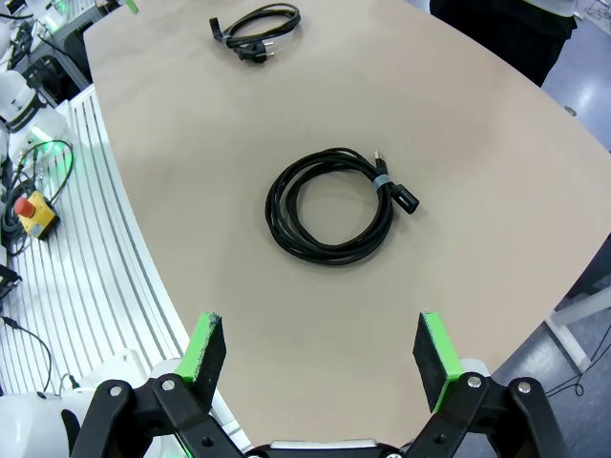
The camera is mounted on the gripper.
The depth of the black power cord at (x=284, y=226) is 36 cm.
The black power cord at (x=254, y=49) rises 3 cm from the table.
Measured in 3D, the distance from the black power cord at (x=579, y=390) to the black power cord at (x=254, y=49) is 148 cm.
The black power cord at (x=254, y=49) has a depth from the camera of 48 cm.
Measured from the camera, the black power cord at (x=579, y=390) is 91 cm away.
